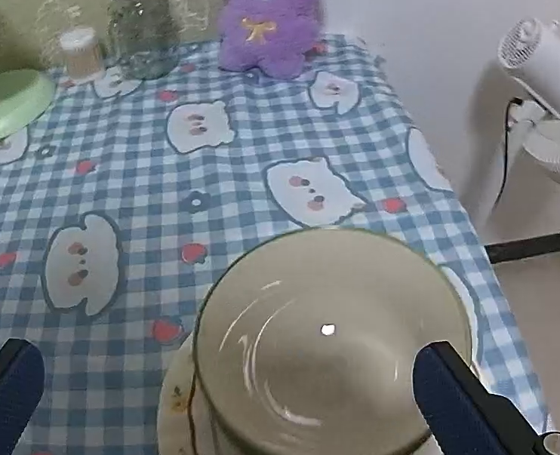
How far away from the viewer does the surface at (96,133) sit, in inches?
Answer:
20.5
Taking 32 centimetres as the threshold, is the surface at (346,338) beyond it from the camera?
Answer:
no
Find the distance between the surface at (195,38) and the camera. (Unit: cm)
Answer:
65.9
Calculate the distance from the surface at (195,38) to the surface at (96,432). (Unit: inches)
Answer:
22.5
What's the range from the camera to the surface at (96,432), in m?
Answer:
0.289
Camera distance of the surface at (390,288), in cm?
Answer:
23.8
